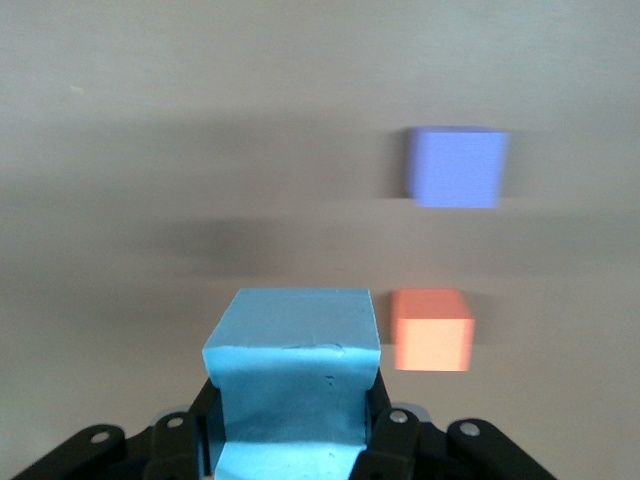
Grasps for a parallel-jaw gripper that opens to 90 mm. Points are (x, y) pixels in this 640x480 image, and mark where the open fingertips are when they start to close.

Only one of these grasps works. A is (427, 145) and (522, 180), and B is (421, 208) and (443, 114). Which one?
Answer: B

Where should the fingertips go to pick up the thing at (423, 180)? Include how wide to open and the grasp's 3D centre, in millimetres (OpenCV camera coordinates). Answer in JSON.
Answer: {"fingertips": [[446, 208], [454, 115]], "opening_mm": 81, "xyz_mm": [112, -68, 337]}

